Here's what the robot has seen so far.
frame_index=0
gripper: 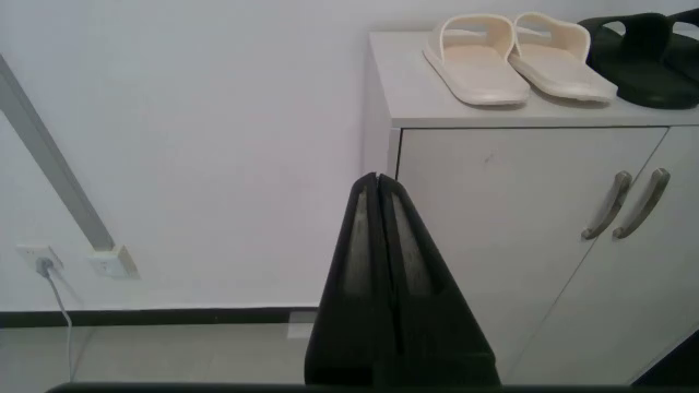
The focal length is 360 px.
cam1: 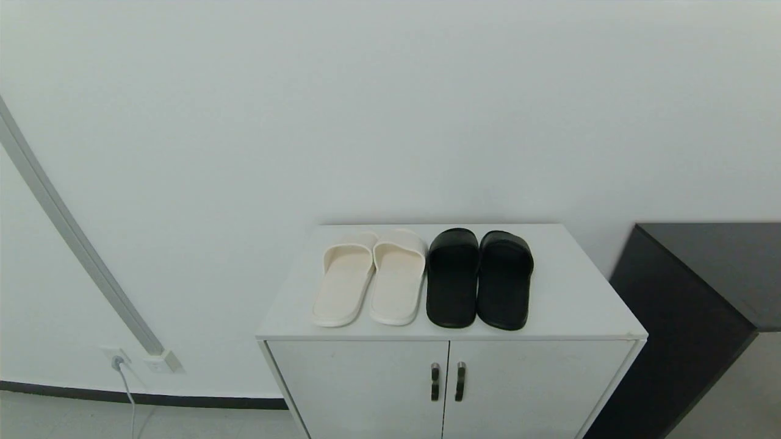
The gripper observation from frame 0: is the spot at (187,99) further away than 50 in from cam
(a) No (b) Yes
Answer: (a)
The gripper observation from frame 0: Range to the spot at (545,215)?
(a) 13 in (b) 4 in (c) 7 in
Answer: (a)
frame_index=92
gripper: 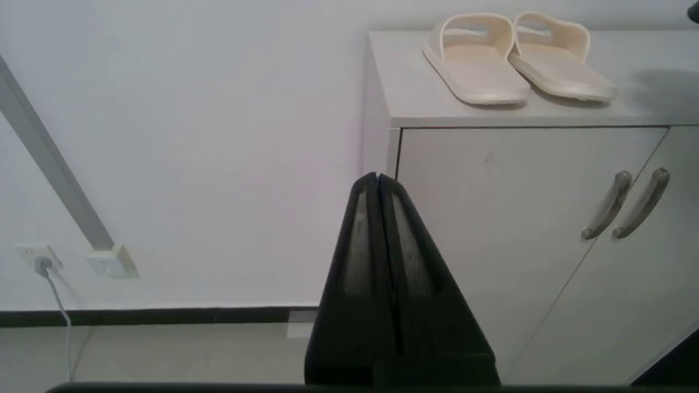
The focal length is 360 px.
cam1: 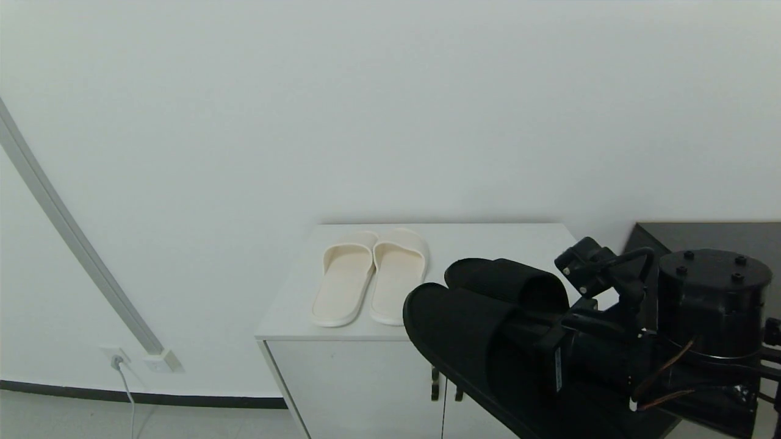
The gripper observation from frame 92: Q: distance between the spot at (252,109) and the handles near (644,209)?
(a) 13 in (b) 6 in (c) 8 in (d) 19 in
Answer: (d)
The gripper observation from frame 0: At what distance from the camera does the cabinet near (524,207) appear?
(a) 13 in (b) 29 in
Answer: (a)
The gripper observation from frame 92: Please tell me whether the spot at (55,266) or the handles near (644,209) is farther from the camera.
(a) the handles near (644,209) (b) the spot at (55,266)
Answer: (b)
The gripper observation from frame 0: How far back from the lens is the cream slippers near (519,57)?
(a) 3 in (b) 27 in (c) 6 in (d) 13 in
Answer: (d)
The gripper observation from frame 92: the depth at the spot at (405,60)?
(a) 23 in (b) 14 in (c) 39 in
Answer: (b)
